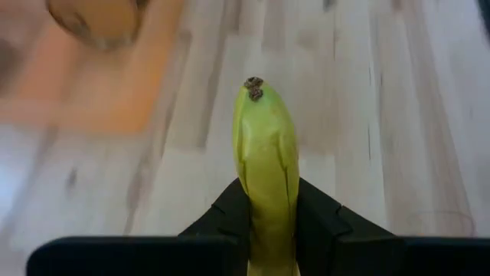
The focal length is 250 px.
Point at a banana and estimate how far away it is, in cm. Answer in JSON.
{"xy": [264, 137], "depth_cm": 7.7}
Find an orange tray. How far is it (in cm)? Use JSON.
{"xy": [84, 88], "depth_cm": 28.3}
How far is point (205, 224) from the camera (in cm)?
6.3
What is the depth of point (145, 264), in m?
0.036
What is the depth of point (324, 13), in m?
0.319
